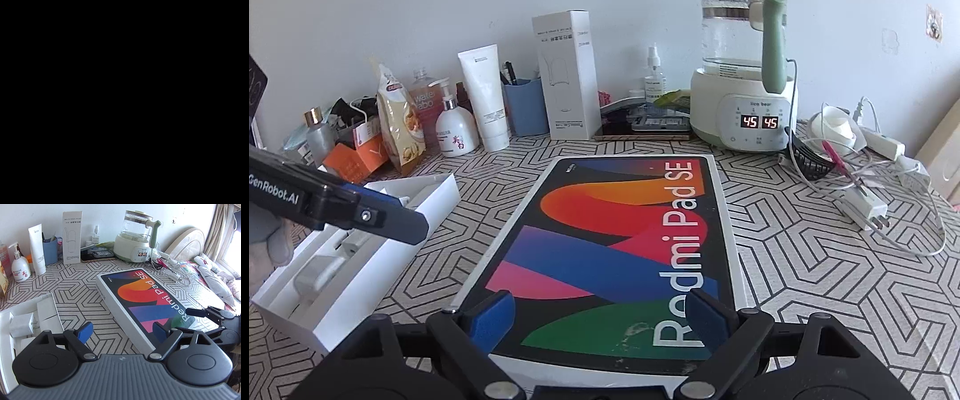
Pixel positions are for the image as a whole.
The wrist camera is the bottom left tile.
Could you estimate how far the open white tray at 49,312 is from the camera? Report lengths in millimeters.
199 millimeters
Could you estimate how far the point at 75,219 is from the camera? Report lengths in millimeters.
292 millimeters
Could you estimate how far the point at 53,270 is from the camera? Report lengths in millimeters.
357 millimeters
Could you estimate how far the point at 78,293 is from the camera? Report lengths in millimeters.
297 millimeters
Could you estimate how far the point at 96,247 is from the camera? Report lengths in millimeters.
490 millimeters
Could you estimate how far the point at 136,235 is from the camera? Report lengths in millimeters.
428 millimeters
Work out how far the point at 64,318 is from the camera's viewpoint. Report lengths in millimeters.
232 millimeters
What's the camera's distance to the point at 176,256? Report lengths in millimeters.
1038 millimeters
